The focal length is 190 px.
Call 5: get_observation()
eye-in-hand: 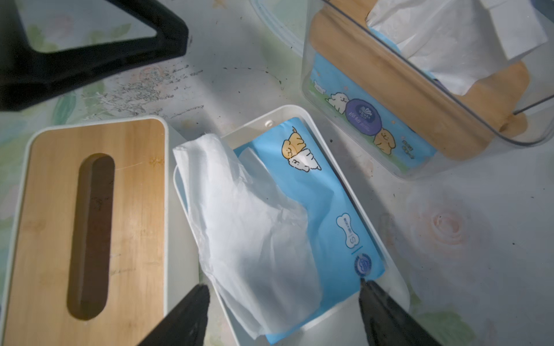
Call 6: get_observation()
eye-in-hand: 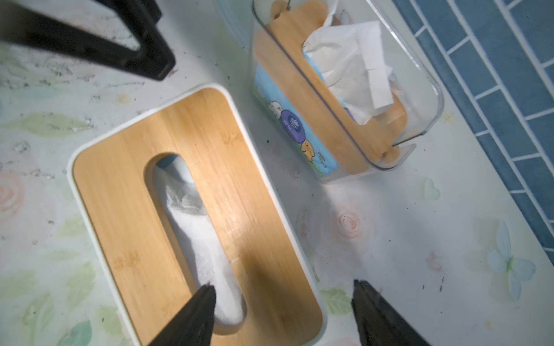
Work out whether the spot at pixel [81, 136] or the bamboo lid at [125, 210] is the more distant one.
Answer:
the spot at pixel [81, 136]
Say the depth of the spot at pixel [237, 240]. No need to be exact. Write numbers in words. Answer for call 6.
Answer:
five inches
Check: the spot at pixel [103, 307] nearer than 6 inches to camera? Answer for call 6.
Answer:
no
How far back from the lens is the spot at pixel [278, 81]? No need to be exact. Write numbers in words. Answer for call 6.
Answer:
eight inches
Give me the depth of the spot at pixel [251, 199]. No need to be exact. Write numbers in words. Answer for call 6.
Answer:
five inches
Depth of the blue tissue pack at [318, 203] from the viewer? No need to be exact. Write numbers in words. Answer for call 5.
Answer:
six inches
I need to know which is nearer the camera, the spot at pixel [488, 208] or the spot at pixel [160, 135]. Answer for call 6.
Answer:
the spot at pixel [160, 135]
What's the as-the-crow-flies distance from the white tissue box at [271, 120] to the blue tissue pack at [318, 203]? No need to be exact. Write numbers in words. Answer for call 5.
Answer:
three inches
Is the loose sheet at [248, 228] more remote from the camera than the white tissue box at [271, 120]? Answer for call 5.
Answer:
no
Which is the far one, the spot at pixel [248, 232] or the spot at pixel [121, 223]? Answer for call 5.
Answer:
the spot at pixel [121, 223]
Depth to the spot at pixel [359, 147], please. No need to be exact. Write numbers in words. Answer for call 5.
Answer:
nine inches
